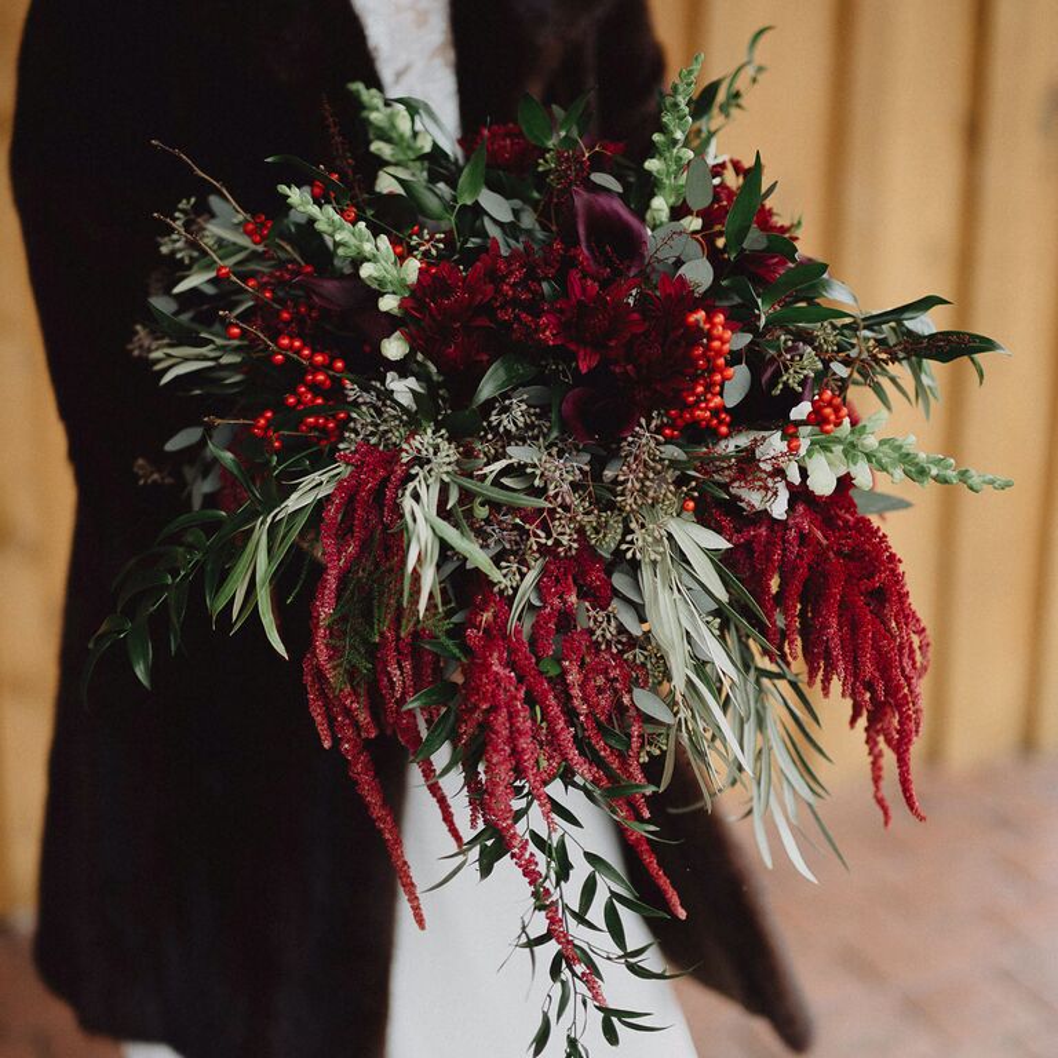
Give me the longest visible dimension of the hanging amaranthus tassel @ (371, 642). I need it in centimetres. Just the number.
29.3
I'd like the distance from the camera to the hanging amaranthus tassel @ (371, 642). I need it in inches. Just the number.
38.7
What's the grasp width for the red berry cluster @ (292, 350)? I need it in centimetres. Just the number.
7.0
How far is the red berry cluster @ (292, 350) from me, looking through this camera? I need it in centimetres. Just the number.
101.0
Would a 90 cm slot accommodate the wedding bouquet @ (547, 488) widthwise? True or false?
true
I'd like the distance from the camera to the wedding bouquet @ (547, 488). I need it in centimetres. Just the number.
100.0
